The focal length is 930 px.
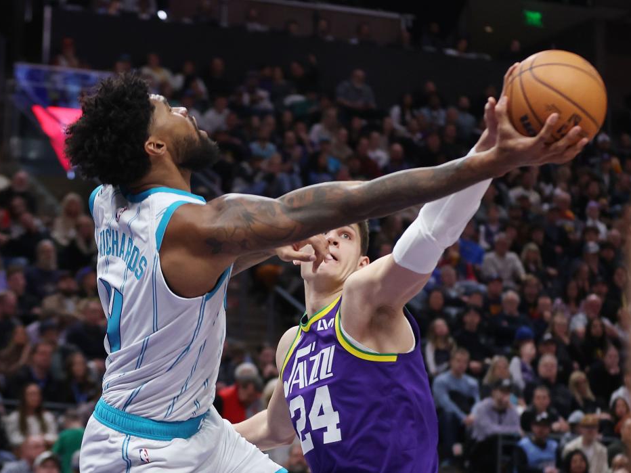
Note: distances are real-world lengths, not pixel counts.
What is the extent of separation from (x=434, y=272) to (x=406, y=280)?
8.51 metres

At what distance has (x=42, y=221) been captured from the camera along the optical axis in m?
10.4

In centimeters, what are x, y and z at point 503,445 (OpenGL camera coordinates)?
(185, -206, -911)

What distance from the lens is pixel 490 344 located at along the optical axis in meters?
11.2

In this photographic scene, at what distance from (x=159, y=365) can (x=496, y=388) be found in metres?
6.85

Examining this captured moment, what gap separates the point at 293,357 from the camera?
158 inches

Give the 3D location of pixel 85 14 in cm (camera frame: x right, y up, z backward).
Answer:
(-371, 358, -1492)

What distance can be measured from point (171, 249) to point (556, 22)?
19475 mm

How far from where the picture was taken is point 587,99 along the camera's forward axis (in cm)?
301

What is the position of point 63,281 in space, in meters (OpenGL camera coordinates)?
(-2.57, -0.46, -9.45)

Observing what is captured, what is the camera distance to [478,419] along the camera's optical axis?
9329 millimetres

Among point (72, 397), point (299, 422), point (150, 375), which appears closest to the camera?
point (150, 375)

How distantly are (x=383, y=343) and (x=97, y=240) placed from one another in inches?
47.7

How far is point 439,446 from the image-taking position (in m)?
9.27

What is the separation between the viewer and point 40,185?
11115mm

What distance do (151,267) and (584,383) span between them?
853 cm

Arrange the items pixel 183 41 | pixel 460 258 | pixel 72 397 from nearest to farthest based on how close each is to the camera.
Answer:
pixel 72 397
pixel 460 258
pixel 183 41

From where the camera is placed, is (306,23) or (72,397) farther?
(306,23)

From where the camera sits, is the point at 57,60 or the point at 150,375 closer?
the point at 150,375

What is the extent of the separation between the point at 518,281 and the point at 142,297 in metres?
10.1

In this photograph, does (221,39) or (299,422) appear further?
(221,39)

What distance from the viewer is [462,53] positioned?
17940 millimetres

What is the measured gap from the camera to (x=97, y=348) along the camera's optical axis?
29.1 feet
